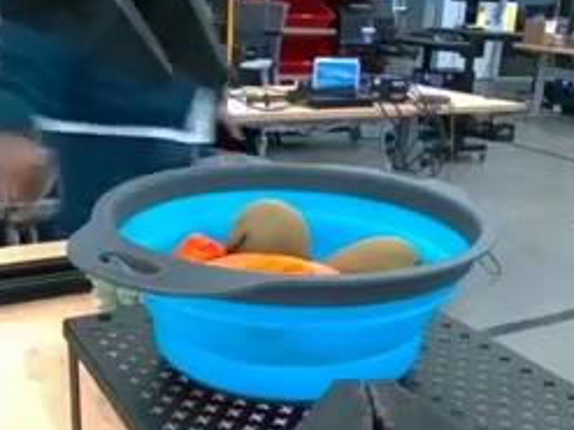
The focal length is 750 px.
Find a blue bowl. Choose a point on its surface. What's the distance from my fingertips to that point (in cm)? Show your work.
Where the fingertips would meet: pixel (359, 408), depth ≈ 10.9 cm
Blue bowl: pixel (270, 335), depth ≈ 32.0 cm
Forward = object depth - fingertip depth = 32.0 - 10.9 = 21.1 cm
Right of the fingertips ≈ -1.7 cm
Down from the fingertips ≈ 0.5 cm
Distance = sqrt(forward^2 + right^2 + down^2) = sqrt(21.1^2 + (-1.7)^2 + 0.5^2) = 21.2 cm
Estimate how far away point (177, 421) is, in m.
0.348
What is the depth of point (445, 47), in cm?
520.6
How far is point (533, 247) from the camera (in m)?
3.718
